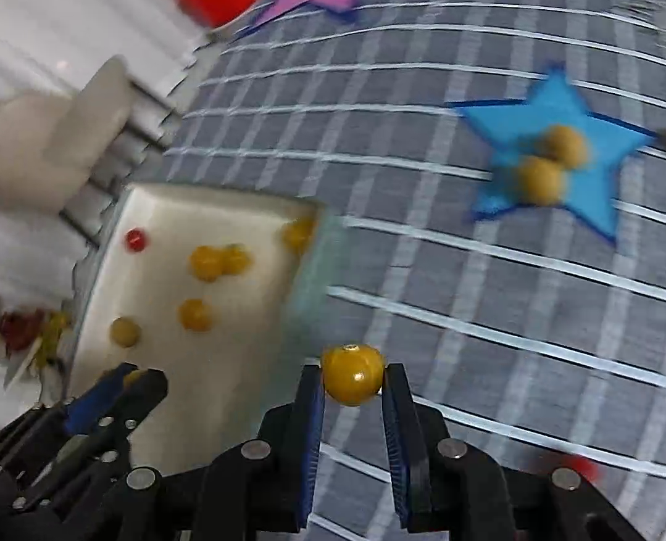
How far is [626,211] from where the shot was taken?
15.5 centimetres

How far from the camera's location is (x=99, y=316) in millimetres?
286

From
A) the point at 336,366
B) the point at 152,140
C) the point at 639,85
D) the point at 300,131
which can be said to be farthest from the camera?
the point at 152,140

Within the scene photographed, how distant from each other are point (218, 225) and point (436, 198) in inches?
6.17

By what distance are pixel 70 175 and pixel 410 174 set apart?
93.9 cm

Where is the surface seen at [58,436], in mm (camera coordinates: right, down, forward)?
(-152, 89, 153)

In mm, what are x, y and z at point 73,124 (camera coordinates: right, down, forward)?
(-797, -448, 899)

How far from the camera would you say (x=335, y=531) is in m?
0.173

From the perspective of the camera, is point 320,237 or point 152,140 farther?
point 152,140

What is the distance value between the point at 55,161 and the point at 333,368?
3.312 ft

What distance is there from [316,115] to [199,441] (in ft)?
0.796

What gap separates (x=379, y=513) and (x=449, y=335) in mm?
101

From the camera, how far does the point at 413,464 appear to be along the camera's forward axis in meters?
0.069

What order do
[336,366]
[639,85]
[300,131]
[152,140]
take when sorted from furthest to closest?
[152,140] > [300,131] > [639,85] > [336,366]

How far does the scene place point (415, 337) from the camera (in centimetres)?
18.8

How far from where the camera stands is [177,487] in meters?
0.065

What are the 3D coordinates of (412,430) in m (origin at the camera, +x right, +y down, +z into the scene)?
(0.018, 0.037, 0.080)

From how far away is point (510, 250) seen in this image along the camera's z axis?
7.04 inches

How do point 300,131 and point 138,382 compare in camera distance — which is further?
point 300,131

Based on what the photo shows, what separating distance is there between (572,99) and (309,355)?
0.225m

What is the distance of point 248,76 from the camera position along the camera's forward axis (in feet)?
1.051

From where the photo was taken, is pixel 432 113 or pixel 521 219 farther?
pixel 432 113

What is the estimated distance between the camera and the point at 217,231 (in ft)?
0.881
